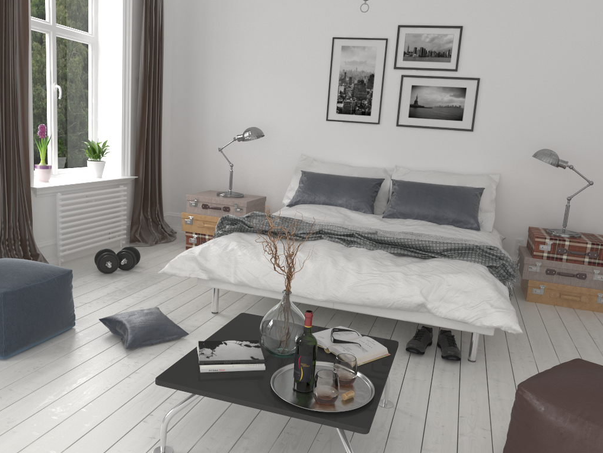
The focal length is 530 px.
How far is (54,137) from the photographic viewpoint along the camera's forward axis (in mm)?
4689

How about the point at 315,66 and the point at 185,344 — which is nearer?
the point at 185,344

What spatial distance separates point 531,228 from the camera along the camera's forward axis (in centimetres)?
465

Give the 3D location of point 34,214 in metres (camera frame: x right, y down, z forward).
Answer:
(-2.11, -0.10, 4.16)

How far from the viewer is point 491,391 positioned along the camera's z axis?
108 inches

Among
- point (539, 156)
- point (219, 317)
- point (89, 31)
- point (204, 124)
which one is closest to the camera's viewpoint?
point (219, 317)

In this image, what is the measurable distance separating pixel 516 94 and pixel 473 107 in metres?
0.39

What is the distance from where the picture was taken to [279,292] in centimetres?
323

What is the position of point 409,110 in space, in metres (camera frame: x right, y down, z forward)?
(1.04, -1.12, 5.09)

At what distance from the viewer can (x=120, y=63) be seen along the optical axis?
16.5 ft

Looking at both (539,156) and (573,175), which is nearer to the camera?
(539,156)

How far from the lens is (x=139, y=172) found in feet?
17.4

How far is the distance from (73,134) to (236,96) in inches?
66.0

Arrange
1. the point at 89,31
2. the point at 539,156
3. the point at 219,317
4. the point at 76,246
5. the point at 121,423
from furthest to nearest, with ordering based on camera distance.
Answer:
the point at 89,31 > the point at 76,246 > the point at 539,156 > the point at 219,317 > the point at 121,423

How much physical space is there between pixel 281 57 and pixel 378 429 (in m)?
4.08

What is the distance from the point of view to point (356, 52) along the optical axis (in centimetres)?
515

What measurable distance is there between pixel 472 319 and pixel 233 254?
149 cm

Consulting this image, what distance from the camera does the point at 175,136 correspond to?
589cm

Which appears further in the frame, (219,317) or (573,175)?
(573,175)

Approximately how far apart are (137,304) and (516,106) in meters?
3.69

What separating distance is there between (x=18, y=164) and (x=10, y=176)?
106 mm

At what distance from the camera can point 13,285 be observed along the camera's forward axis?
270 centimetres

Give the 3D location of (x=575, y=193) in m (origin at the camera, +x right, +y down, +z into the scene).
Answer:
(2.26, -0.27, 4.33)
